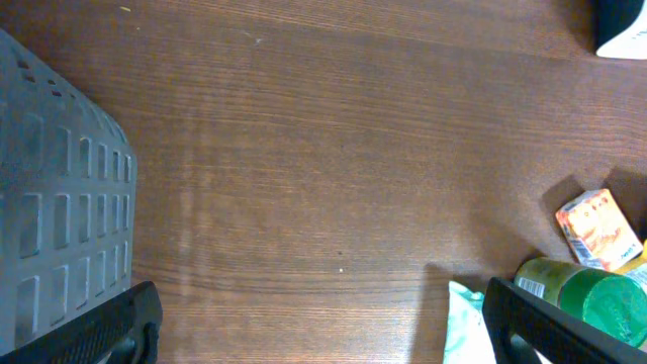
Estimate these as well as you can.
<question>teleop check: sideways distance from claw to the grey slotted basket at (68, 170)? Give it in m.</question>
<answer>left: 0.143 m</answer>
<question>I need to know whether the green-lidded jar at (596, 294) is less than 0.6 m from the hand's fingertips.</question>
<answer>yes</answer>
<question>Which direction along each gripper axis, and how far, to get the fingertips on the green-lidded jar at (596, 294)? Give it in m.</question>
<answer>right: 0.226 m, down: 0.129 m, forward: 0.130 m</answer>
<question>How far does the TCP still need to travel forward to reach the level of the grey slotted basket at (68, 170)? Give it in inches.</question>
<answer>3.7 in</answer>
